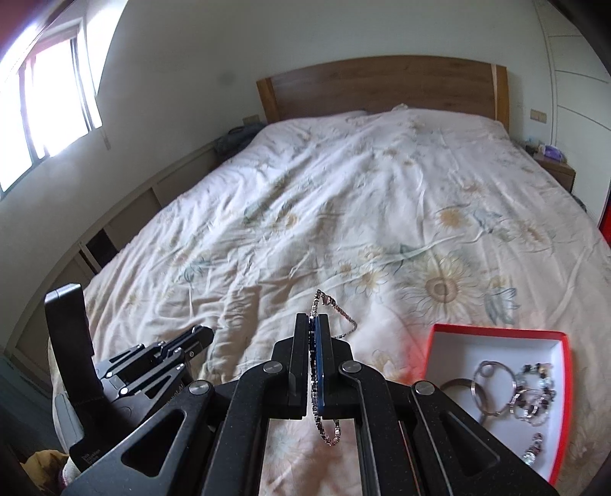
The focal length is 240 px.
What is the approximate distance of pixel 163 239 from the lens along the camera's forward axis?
0.630 meters

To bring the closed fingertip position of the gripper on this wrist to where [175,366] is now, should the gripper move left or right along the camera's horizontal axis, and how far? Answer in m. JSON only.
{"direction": "left", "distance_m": 0.107}

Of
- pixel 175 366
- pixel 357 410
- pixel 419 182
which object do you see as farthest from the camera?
pixel 419 182

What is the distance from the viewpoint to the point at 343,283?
35.9cm

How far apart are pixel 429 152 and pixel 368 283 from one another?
0.673 meters

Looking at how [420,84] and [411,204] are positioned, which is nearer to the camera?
[411,204]

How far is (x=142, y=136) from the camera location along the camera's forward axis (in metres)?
1.083

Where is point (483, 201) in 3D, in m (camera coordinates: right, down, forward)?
(0.413, -0.142, 0.442)

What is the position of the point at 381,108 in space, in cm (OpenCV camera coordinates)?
(47.9, -103.9, 132.3)

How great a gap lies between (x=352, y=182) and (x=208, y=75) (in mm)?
1854

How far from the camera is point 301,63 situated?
127.7 centimetres

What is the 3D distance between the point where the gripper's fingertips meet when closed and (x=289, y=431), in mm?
182

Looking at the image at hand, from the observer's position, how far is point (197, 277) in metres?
0.422

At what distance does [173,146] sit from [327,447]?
1.842m

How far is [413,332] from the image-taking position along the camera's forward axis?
26.5 centimetres

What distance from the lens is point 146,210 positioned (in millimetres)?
1266

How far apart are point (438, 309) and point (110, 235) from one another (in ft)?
5.256

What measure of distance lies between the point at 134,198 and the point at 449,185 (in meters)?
1.639

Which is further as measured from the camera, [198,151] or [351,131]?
[198,151]

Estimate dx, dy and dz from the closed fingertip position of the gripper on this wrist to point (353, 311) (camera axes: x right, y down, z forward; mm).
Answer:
(58, 35, 192)

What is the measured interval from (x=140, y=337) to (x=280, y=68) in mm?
1890

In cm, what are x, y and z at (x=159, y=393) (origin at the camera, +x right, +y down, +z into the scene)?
(-9.5, 8.4, 10.6)

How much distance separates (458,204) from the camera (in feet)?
1.471

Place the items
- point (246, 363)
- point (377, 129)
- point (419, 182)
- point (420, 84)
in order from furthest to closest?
1. point (420, 84)
2. point (377, 129)
3. point (419, 182)
4. point (246, 363)

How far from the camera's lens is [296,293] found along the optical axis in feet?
1.191

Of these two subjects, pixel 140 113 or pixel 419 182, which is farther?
pixel 140 113

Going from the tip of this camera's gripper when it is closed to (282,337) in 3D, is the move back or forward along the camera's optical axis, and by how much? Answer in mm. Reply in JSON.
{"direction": "forward", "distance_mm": 182}
